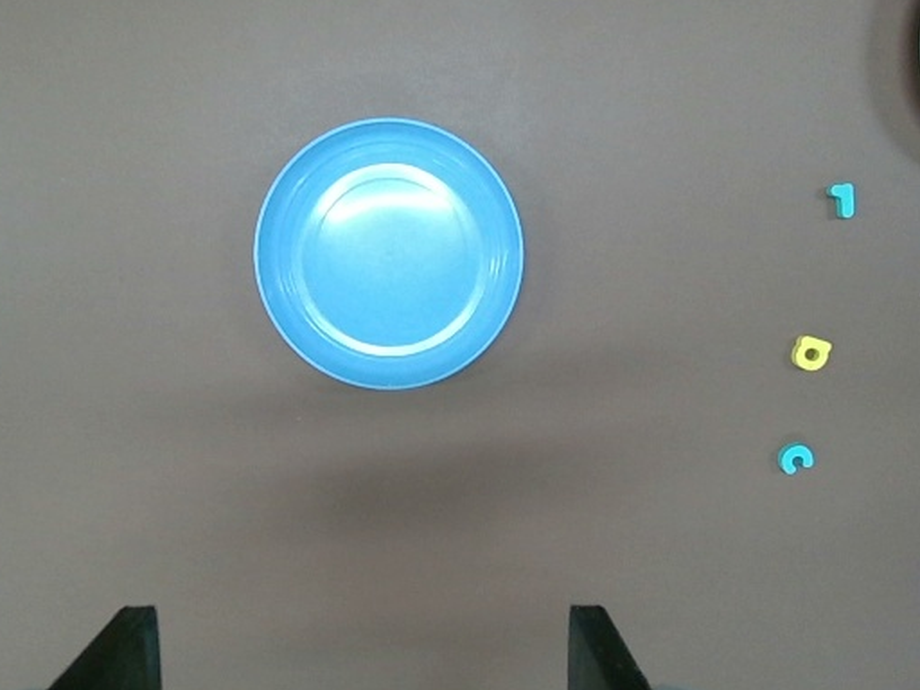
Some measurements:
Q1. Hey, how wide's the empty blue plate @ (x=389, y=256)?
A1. 19.9 cm.

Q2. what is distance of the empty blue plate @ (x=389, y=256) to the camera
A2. 53.0 cm.

